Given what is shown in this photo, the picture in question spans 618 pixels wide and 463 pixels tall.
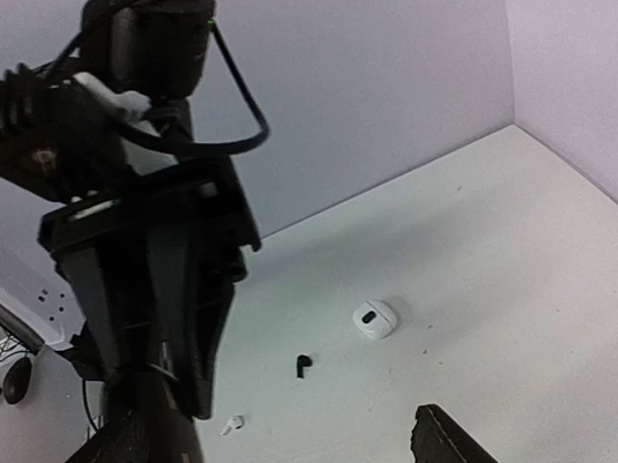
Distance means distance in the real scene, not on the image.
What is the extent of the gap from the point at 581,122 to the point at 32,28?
806 mm

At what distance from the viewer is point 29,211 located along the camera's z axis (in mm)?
525

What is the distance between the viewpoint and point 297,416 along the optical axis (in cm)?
44.6

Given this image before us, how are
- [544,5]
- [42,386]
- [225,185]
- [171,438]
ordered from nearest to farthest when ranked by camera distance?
[171,438], [225,185], [544,5], [42,386]

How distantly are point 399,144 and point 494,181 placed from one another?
174mm

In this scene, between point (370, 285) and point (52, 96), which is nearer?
point (52, 96)

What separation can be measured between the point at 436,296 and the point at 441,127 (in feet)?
1.040

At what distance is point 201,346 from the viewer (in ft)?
0.553

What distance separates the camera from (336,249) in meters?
0.618

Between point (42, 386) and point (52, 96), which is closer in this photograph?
point (52, 96)

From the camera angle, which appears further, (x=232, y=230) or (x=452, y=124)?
(x=452, y=124)

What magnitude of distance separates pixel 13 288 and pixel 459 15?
0.727m

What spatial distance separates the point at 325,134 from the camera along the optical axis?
0.604m

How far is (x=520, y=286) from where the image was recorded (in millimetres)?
467

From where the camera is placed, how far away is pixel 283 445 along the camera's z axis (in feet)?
1.388

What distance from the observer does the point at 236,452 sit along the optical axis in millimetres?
431

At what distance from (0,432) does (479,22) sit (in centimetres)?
113.2

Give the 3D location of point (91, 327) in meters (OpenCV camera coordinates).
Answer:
(-0.086, 0.039, 0.139)

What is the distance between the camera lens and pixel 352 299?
54.2cm

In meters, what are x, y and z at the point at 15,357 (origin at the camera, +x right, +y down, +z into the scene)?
(-0.610, 0.267, 0.644)

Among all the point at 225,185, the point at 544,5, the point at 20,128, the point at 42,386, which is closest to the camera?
the point at 20,128

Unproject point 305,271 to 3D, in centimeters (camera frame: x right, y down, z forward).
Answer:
(-0.5, 6.2, 60.6)

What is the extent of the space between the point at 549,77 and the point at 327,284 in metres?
0.501
